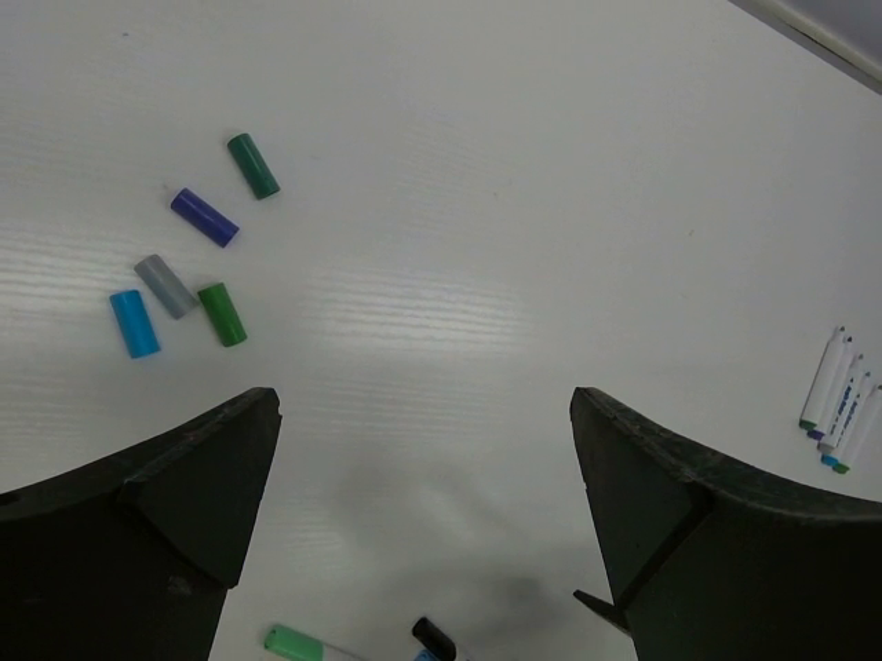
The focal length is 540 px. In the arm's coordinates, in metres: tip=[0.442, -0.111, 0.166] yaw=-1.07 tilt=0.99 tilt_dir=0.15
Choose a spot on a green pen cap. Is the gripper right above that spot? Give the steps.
Green pen cap: at (215, 299)
Spot straight below the gripper: (301, 374)
Gap right in the image ≈ -0.043 m
Gap up in the image ≈ 0.036 m
Image right, in the arm's axes = (cos(yaw), sin(yaw)) = (cos(-1.07), sin(-1.07)) = (0.480, -0.877)
Image up, in the arm's axes = (-sin(yaw), cos(yaw)) = (0.877, 0.480)
Move = gap right × image right + gap up × image up = -0.043 × (0.480, -0.877) + 0.036 × (0.877, 0.480) = (0.011, 0.055) m
New position = tip + move = (0.442, -0.111) + (0.011, 0.055) = (0.453, -0.056) m
Distance to move = √(0.011² + 0.055²) = 0.056 m
Lined up (within 0.02 m)? 0.056 ≥ 0.02, so no
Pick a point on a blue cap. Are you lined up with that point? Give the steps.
Blue cap: at (127, 303)
Spot straight below the gripper: (301, 374)
Gap right in the image ≈ -0.079 m
Gap up in the image ≈ 0.033 m
Image right, in the arm's axes = (cos(yaw), sin(yaw)) = (cos(-1.07), sin(-1.07)) = (0.480, -0.877)
Image up, in the arm's axes = (-sin(yaw), cos(yaw)) = (0.877, 0.480)
Move = gap right × image right + gap up × image up = -0.079 × (0.480, -0.877) + 0.033 × (0.877, 0.480) = (-0.009, 0.085) m
New position = tip + move = (0.442, -0.111) + (-0.009, 0.085) = (0.433, -0.026) m
Distance to move = √((-0.009)² + 0.085²) = 0.085 m
Lined up (within 0.02 m)? 0.085 ≥ 0.02, so no
